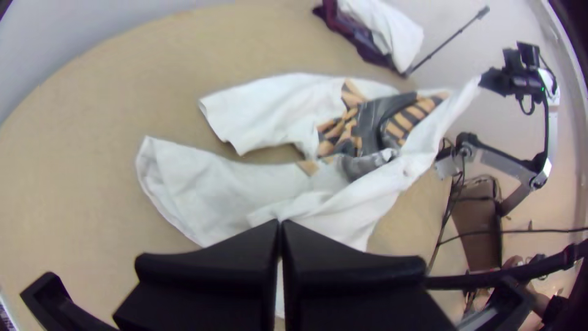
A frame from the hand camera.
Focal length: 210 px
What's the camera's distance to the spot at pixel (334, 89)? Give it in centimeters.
Approx. 32.4 cm
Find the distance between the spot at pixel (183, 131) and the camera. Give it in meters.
Approx. 0.252 m
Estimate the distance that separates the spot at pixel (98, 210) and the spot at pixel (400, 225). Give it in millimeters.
Approx. 470 mm
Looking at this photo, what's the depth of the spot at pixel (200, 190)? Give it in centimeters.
Approx. 22.2 cm
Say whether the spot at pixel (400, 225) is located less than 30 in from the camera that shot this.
Yes
